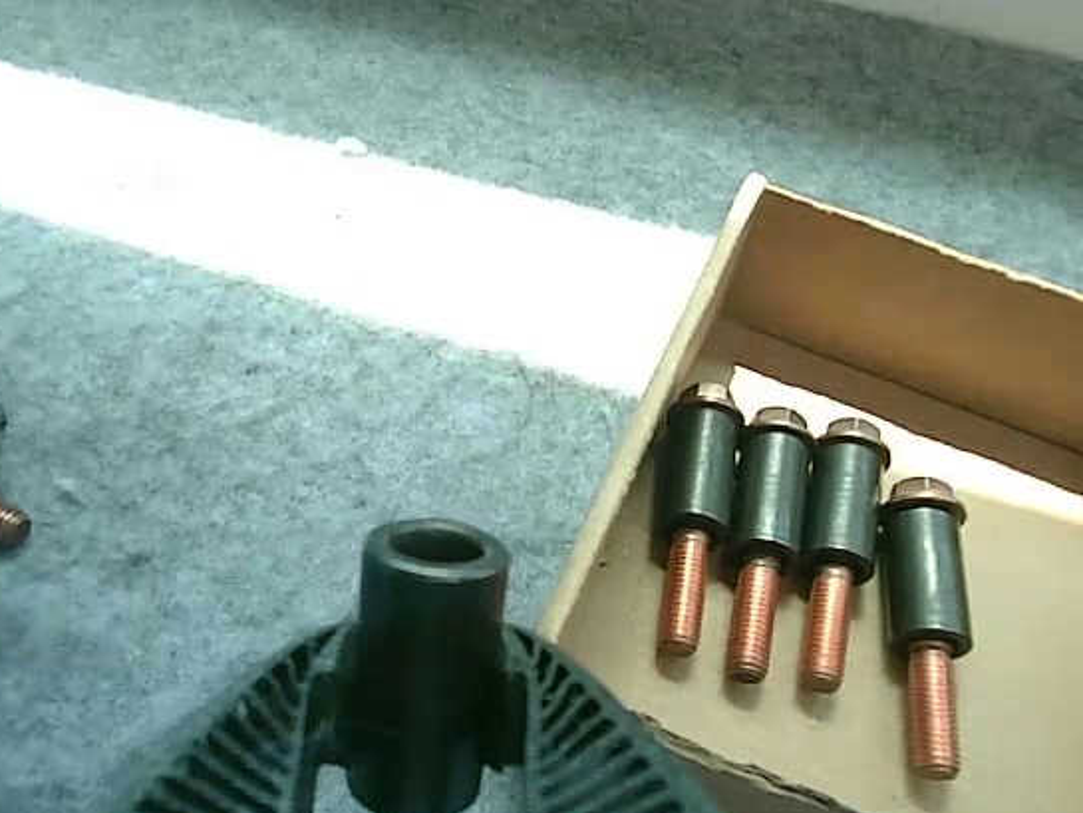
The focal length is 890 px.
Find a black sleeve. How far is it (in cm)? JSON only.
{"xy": [430, 658], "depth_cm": 10.9}
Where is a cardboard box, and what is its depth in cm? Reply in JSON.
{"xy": [845, 299], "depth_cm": 25.6}
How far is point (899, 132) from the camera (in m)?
0.35
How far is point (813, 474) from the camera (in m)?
0.23
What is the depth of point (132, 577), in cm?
21.7
